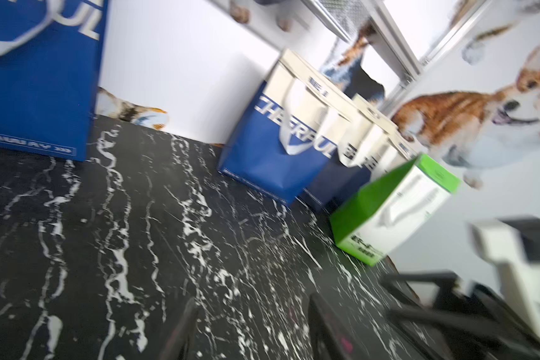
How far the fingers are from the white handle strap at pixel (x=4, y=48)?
~31.0 cm

